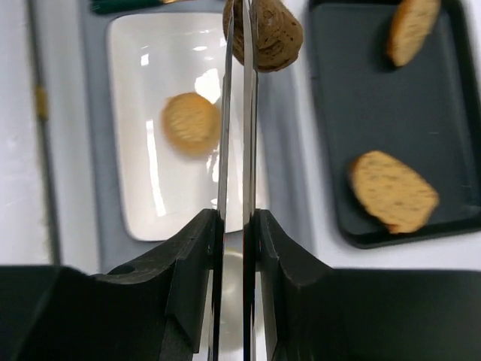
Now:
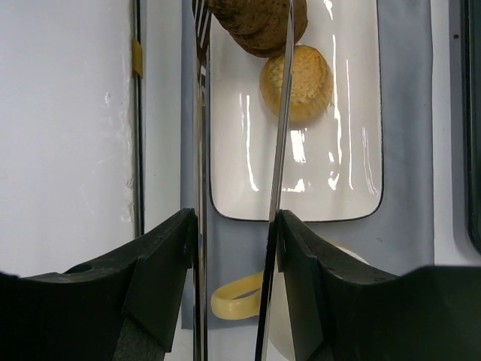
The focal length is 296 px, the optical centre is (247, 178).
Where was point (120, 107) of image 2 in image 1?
[27, 150]
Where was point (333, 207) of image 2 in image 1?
[231, 221]
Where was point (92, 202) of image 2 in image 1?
[1, 245]
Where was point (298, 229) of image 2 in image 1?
on the gripper
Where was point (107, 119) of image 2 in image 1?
[13, 162]
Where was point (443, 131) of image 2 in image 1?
[310, 153]
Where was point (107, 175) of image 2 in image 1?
[17, 216]
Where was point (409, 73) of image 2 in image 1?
[281, 110]
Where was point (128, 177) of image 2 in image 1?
[42, 216]
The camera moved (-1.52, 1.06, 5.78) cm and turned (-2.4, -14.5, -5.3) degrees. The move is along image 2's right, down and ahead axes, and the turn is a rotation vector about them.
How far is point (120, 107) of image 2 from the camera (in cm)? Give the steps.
Same point in image 1: (27, 150)
Lens distortion: small
Without the rotation = (27, 150) rotated by (2.4, 14.5, 5.3) degrees = (129, 127)
Parallax in y = 127 - 107 = 20 px
Pixels from centre = 127 - 178 = -51 px
Depth = (focal length * move down - pixels from centre * move ahead) / parallax = (296 * 1.06 - (-51) * 5.78) / 20 = (313.76 - (-294.78)) / 20 = 608.54 / 20 = 30.4 cm
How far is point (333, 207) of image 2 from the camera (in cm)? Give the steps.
Same point in image 1: (231, 221)
Lens distortion: small
Without the rotation = (231, 221) rotated by (2.4, 14.5, 5.3) degrees = (303, 211)
Parallax in x = 303 - 333 = -30 px
Pixels from centre = 303 - 247 = 56 px
Depth = (focal length * move right - pixels from centre * move ahead) / parallax = (296 * (-1.52) - 56 * 5.78) / (-30) = (-449.92 - 323.68) / (-30) = -773.6 / (-30) = 25.8 cm
